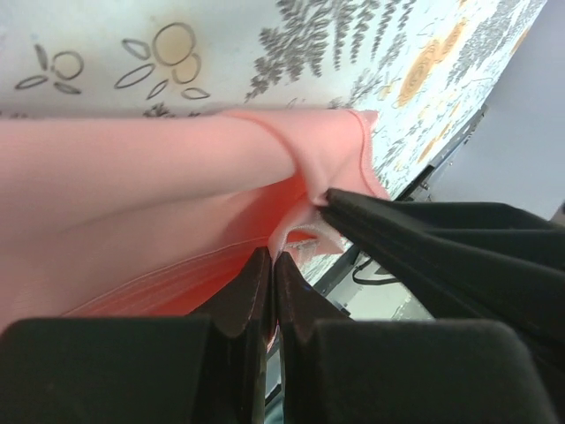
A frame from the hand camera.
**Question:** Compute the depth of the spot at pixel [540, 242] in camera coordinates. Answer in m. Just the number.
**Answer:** 0.116

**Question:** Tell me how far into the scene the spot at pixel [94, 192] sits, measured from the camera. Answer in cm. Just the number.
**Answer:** 7.9

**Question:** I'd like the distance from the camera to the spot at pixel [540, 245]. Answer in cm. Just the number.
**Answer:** 11.5

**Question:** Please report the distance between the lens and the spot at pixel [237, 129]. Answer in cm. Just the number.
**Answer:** 10.5

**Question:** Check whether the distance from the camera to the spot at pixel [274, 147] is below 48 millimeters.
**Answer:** no

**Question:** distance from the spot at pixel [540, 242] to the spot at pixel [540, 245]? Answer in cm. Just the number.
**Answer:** 0.1

